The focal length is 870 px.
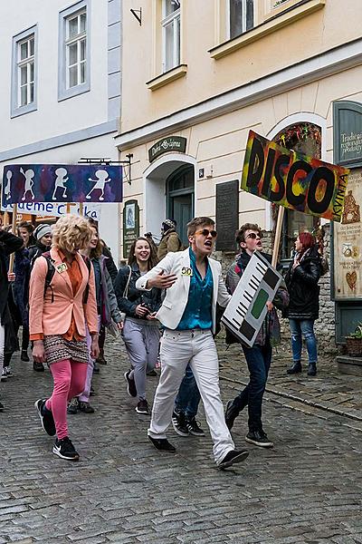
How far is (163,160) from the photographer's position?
15.9m

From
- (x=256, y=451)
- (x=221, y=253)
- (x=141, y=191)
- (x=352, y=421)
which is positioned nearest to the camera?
(x=256, y=451)

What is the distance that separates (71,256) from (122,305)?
1.56m

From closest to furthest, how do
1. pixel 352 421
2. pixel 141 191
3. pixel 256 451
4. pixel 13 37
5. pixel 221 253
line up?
pixel 256 451, pixel 352 421, pixel 221 253, pixel 141 191, pixel 13 37

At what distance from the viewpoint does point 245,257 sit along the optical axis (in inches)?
284

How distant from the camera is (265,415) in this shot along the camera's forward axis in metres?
8.12

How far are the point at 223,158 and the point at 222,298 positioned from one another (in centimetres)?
765

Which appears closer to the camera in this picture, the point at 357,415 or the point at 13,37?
the point at 357,415

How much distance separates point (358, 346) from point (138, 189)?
24.4 feet

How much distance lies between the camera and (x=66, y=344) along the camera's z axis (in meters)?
6.36

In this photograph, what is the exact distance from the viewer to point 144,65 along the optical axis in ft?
54.2

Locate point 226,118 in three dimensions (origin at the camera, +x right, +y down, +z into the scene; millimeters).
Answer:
(739, -2480, 13984)

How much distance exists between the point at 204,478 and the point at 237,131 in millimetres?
8665

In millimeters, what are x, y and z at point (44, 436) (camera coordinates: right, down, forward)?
(-1100, 1326, 6984)

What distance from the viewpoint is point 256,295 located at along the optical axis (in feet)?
22.3

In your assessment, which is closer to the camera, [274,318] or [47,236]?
[274,318]

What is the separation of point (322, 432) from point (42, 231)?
14.0ft

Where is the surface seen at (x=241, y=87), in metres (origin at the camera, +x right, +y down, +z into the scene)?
(0.93, -2.84, 13.34)

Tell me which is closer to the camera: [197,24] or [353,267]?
[353,267]

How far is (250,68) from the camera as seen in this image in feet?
43.7

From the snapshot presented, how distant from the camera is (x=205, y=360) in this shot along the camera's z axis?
247 inches

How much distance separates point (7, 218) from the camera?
2116 centimetres

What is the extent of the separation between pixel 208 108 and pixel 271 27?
201 cm
